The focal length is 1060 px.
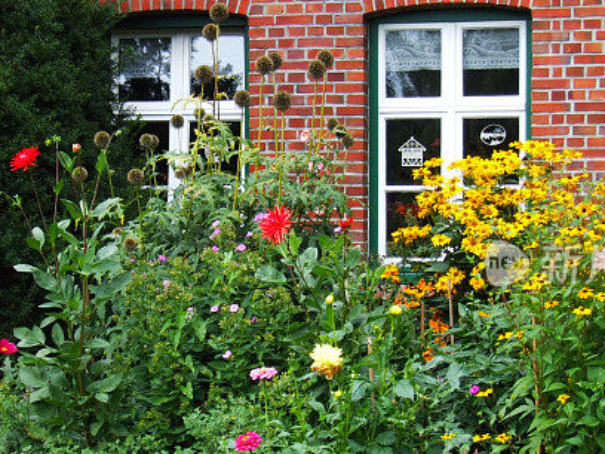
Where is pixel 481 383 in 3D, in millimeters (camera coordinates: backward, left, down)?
(-3815, -636, 560)

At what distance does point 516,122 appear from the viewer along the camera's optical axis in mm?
7306

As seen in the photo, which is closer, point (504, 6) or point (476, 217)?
point (476, 217)

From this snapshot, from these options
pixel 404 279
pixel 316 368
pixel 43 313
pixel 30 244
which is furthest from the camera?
pixel 43 313

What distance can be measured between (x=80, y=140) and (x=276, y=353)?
3010mm

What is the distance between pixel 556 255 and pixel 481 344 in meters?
0.58

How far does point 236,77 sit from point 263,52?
1.30ft

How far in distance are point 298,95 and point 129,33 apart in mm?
1366

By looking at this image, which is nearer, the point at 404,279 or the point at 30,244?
the point at 30,244

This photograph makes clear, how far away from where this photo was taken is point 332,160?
6.26m

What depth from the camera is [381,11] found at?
23.8 feet

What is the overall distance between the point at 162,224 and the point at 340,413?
1.97m

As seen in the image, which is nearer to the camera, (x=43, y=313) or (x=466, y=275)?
(x=466, y=275)

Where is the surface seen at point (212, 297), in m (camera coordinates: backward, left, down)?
(-4.51, 0.39, 0.30)

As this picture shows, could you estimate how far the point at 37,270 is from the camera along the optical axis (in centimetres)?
393

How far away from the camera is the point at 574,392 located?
335cm

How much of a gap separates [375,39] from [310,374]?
415 centimetres

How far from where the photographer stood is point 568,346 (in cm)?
346

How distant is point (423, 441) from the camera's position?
3.73m

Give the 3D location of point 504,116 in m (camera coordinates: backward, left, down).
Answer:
(-7.31, -1.36, -0.74)

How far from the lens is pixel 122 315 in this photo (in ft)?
14.6

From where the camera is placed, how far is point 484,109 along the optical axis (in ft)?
23.9

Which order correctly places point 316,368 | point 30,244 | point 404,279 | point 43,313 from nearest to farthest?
point 316,368 < point 30,244 < point 404,279 < point 43,313
